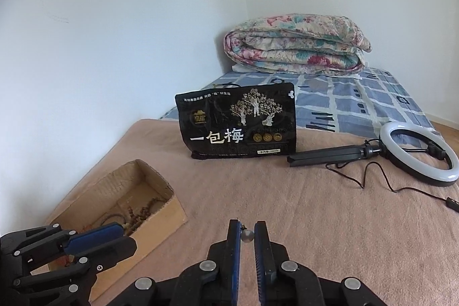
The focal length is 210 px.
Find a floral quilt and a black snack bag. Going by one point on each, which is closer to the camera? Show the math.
Floral quilt: at (292, 43), depth ≈ 85.5 cm
Black snack bag: at (242, 122), depth ≈ 39.9 cm
Depths: 39.9 < 85.5
Closer: black snack bag
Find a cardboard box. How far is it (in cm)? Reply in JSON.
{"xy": [134, 182], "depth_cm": 38.8}
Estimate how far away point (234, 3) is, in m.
1.015
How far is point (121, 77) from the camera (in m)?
0.527
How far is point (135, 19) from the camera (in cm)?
49.0
